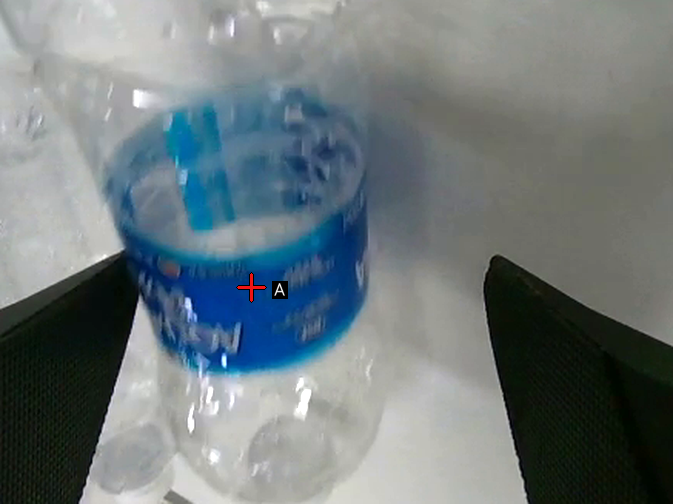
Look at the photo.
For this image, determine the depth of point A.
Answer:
About 11.0cm
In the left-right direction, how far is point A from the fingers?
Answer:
Left 0.9cm
